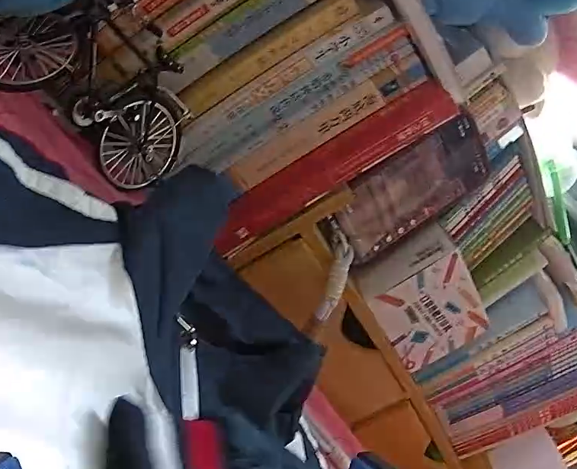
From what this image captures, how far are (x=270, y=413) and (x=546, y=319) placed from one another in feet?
1.279

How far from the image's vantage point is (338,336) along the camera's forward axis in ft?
1.594

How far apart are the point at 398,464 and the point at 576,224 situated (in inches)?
13.36

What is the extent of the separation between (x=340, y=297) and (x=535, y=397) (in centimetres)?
41.0

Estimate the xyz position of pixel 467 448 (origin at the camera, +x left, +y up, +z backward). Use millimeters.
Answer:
(-247, -271, -695)

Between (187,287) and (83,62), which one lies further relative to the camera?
(83,62)

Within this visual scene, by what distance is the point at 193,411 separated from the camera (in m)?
0.280

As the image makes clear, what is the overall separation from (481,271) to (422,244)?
13.4 centimetres

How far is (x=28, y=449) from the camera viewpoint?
5.87 inches

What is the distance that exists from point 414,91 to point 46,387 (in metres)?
0.334

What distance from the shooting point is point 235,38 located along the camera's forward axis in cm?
37.6

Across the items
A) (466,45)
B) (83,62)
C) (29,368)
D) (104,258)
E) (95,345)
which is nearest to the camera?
(29,368)

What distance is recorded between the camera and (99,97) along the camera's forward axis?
0.336 meters

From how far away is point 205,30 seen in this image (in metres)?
0.362

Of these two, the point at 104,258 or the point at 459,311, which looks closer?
the point at 104,258

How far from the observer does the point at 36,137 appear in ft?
0.970

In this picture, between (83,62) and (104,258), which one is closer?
(104,258)

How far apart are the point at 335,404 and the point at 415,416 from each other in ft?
0.338

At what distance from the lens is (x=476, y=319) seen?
1.705ft

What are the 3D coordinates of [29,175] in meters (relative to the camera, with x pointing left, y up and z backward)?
(0.105, 0.027, -0.217)

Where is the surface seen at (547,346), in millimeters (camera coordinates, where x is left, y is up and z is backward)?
(-304, -117, -605)

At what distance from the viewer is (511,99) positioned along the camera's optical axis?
47.6cm

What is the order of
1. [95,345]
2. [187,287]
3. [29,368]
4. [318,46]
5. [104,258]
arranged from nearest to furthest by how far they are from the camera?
[29,368] < [95,345] < [104,258] < [187,287] < [318,46]
